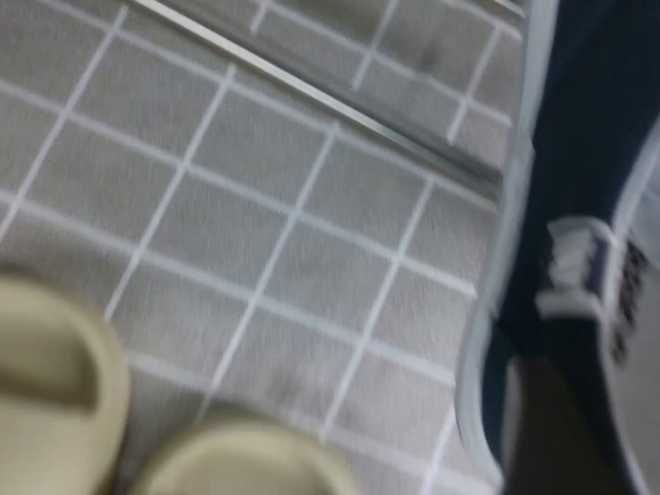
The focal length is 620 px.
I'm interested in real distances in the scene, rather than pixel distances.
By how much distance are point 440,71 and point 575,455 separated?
0.712 feet

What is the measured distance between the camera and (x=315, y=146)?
0.262m

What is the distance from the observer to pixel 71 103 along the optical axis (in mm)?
251

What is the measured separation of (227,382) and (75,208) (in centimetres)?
8.9

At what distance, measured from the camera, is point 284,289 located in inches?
10.05

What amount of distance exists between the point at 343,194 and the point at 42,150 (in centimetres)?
11.7

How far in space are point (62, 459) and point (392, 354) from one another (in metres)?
0.129

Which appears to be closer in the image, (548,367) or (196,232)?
(548,367)

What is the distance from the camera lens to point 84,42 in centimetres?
25.4

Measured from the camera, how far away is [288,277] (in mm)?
256

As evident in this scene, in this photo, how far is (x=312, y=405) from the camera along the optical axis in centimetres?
25.2

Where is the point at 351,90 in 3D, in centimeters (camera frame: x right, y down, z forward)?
(0.9, -6.7, 26.6)

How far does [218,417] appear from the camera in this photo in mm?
244

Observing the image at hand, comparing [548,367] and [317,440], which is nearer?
[548,367]

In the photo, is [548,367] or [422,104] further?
[422,104]

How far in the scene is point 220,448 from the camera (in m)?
0.234

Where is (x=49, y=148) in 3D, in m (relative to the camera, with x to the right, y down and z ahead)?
(-0.108, -0.038, 0.247)

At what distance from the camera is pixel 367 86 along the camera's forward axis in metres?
0.266

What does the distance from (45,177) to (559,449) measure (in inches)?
8.71

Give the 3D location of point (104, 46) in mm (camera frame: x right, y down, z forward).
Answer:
(-89, -80, 256)

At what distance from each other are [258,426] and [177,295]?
6.0cm
